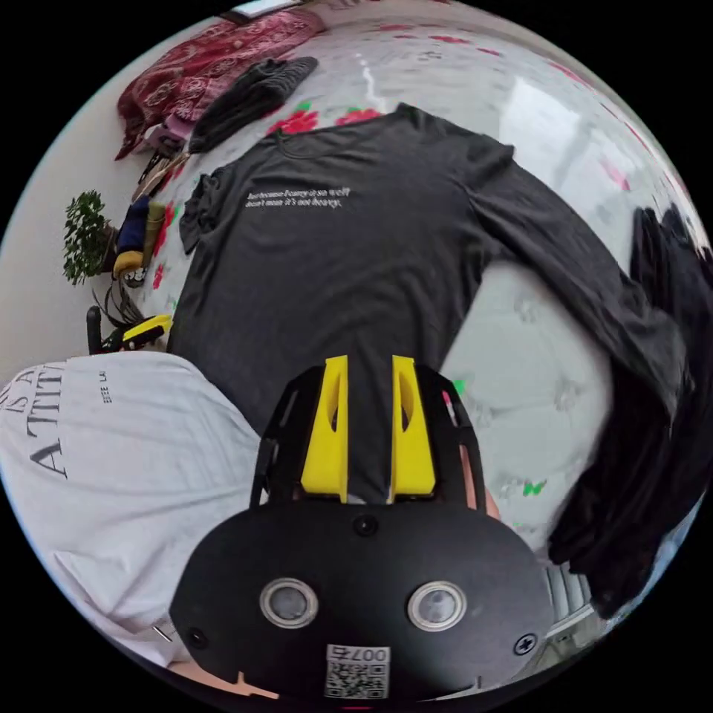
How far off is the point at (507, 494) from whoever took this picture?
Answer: Close to 23.8cm.
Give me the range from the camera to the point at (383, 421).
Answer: 28.0cm, roughly.
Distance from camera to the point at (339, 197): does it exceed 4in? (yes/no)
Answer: yes
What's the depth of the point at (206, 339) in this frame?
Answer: Roughly 38.7cm.
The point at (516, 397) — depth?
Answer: Its depth is about 22.5cm.
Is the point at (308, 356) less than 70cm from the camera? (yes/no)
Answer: yes
